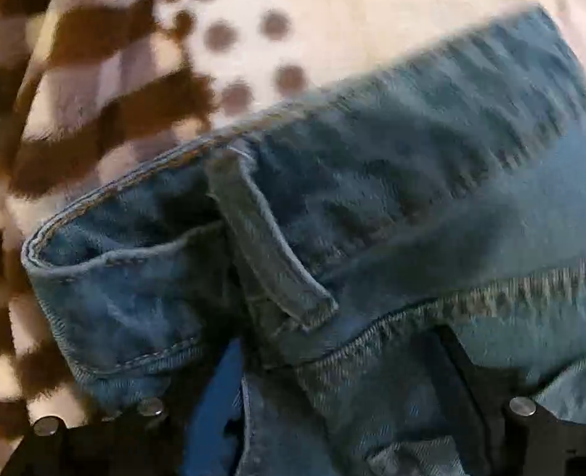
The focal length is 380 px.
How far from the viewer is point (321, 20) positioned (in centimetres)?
12.7

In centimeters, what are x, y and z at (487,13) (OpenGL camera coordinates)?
(9.1, 10.8, -14.1)

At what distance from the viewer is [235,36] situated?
0.393 feet

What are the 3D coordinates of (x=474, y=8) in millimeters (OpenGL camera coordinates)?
(83, 109, -139)

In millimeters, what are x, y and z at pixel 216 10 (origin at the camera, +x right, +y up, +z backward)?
(-29, 81, -117)

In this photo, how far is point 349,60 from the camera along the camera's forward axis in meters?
0.130

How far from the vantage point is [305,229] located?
106mm

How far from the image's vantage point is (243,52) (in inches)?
4.77

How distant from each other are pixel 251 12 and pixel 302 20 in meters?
0.020

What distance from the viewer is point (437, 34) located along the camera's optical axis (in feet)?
0.448

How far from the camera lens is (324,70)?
0.422 ft

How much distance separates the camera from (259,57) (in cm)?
12.3

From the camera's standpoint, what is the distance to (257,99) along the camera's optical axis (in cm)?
12.3
